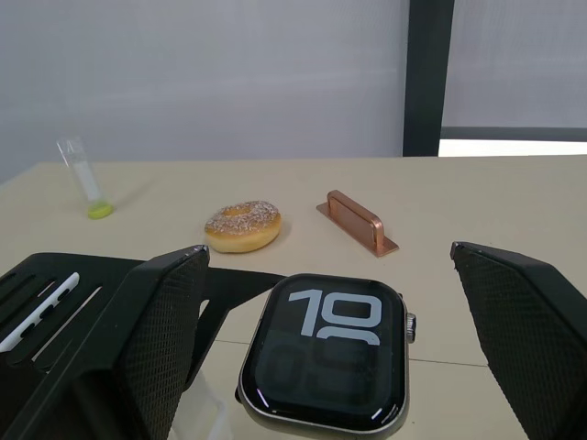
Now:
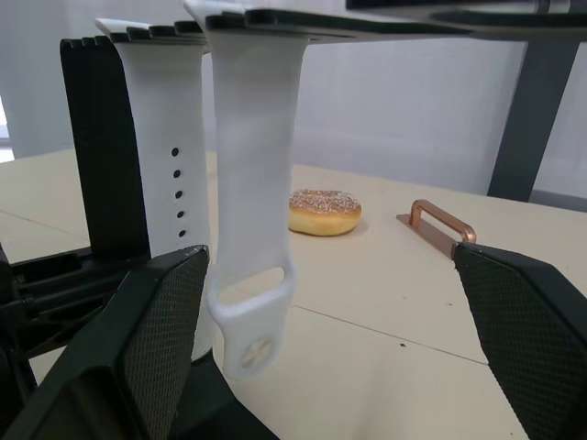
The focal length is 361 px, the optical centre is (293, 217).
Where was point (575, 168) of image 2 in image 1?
[476, 102]
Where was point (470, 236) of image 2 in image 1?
[377, 225]
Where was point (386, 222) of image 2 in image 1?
[308, 216]
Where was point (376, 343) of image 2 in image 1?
hidden
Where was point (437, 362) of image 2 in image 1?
hidden
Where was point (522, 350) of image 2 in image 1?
on the gripper
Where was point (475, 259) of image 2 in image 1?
on the gripper
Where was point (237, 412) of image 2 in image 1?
out of view
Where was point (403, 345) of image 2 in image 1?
hidden
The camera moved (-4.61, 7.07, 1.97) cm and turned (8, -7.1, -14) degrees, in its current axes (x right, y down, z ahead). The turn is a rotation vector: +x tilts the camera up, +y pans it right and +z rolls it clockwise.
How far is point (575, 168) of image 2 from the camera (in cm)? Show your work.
Match in image 1: (476, 102)
Lens distortion: small
With the camera's turn undone = (476, 102) rotated by (-8, 7.1, 14) degrees = (548, 203)
Parallax in y = 203 - 168 = 35 px
Pixels from centre = 203 - 217 = -14 px
Depth = (focal length · move down - pixels from centre · move ahead) / parallax = (361 · 7.07 - (-14) · 1.97) / 35 = (2552.27 - (-27.58)) / 35 = 2579.85 / 35 = 73.7 cm
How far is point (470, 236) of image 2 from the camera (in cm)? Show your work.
Match in image 1: (377, 225)
Lens distortion: small
With the camera's turn undone = (377, 225) rotated by (-8, 7.1, 14) degrees = (416, 304)
Parallax in y = 304 - 236 = 68 px
Pixels from centre = 304 - 217 = 87 px
Depth = (focal length · move down - pixels from centre · move ahead) / parallax = (361 · 7.07 - 87 · 1.97) / 68 = (2552.27 - 171.39) / 68 = 2380.88 / 68 = 35.0 cm
